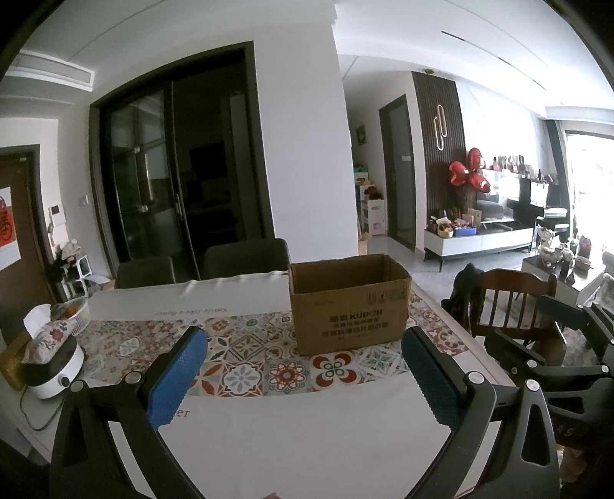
Between the open brown cardboard box near (348, 303) and the spot at pixel (288, 86), the one more in the foreground is the open brown cardboard box near (348, 303).
In this photo, of the spot at pixel (323, 447) and the spot at pixel (263, 132), the one closer to the camera is the spot at pixel (323, 447).
Looking through the camera, the spot at pixel (197, 349) is about ten centimetres away.
Of the spot at pixel (240, 223) and the spot at pixel (310, 162), the shallower in depth is the spot at pixel (310, 162).
